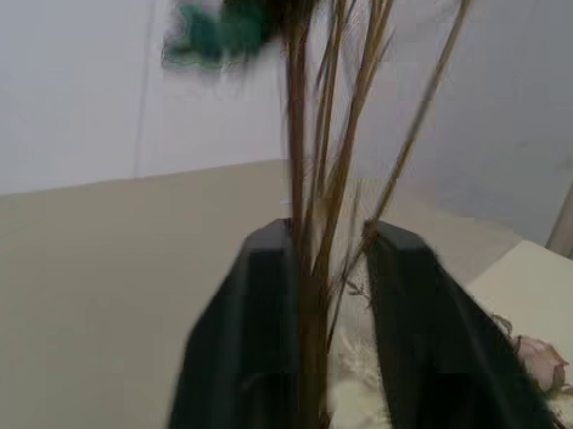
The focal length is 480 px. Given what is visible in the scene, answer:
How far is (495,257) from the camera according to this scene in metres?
0.65

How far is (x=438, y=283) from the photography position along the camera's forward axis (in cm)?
7.6

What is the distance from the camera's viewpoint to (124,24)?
0.51m

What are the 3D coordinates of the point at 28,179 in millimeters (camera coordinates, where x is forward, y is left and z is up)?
(500, 273, 37)

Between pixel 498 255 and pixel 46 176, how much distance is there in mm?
577

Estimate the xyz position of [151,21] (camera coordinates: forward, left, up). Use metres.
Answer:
(0.534, 0.154, 0.220)

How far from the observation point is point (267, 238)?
0.291 ft

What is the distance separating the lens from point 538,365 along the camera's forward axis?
0.31m

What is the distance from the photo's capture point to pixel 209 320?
72mm

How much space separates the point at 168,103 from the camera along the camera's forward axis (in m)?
0.60

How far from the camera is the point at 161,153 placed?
62.5cm

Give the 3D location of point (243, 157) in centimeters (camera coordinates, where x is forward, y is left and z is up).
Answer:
(73.8, 6.6, 8.8)

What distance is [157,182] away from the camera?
2.104 feet
